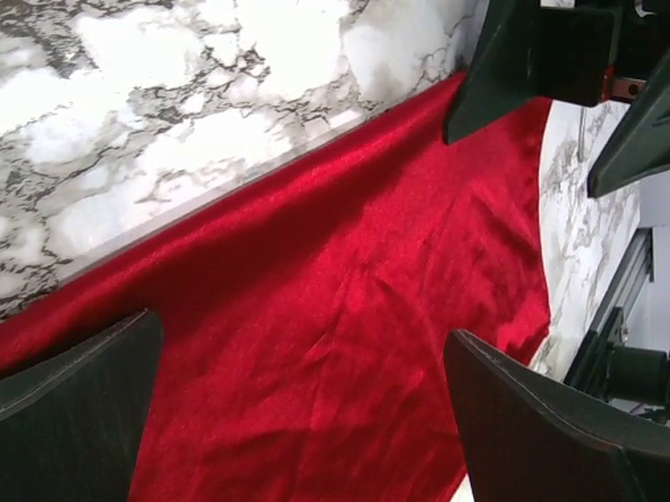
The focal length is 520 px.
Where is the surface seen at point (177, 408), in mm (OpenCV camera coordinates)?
(-50, 50, 161)

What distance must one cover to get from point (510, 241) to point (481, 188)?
2.39 inches

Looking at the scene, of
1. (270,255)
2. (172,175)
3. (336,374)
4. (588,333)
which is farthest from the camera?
(588,333)

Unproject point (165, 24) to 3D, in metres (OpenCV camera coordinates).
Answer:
(-0.051, -0.068, 0.156)

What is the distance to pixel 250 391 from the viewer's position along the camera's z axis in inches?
7.29

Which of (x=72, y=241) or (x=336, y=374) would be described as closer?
(x=72, y=241)

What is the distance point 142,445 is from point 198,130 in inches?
3.92

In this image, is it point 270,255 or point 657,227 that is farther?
point 657,227

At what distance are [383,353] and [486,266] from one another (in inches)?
4.85

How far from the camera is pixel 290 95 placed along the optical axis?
7.80 inches

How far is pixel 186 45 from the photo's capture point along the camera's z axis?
16.2 cm

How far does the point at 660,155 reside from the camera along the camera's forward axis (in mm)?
231

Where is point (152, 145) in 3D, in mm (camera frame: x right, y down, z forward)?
(-54, -31, 154)

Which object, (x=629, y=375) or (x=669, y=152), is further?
(x=629, y=375)

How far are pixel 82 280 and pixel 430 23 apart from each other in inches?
8.79

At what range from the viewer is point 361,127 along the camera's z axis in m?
0.233

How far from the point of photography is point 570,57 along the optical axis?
0.294 m

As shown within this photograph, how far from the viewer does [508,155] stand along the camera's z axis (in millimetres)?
351

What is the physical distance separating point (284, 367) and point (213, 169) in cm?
8.0

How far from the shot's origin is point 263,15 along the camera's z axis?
0.611 ft

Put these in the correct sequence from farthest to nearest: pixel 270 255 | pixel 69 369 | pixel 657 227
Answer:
pixel 657 227 > pixel 270 255 > pixel 69 369

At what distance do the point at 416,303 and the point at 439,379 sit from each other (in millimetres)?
54

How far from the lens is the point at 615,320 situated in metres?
0.643
